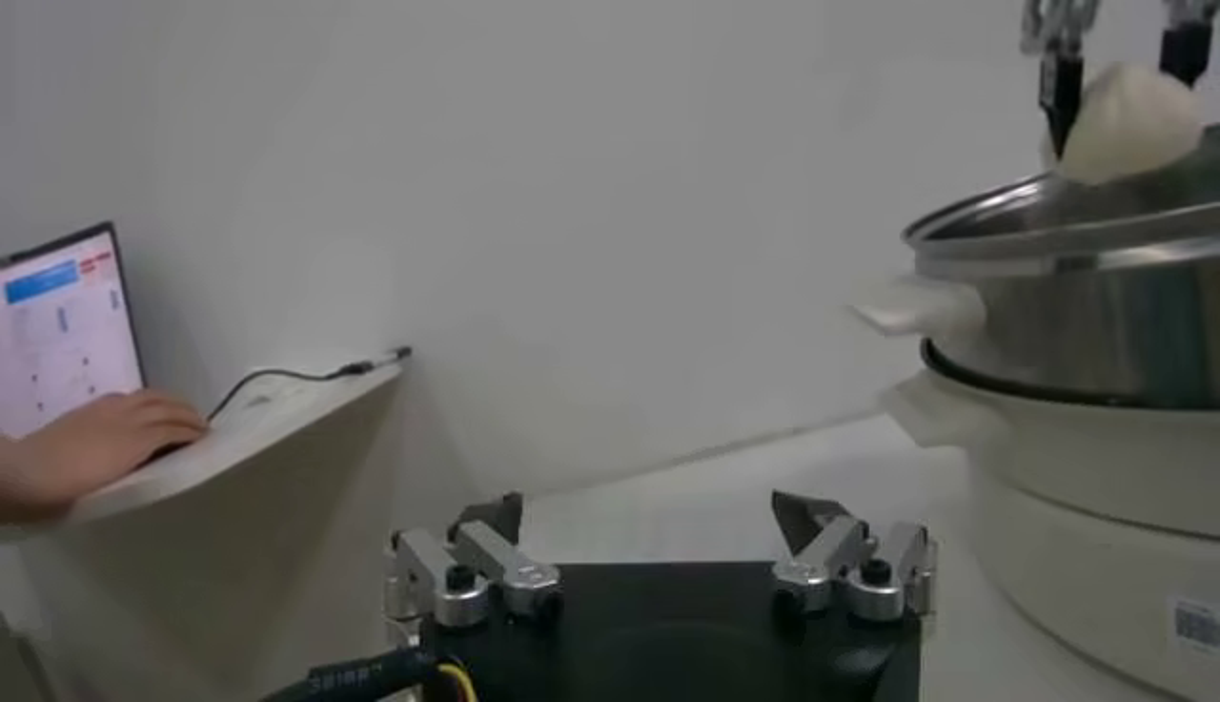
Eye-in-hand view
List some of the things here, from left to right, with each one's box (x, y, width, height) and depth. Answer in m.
laptop: [0, 223, 145, 216]; 0.763 m
white electric steamer pot: [852, 128, 368, 572]; 0.247 m

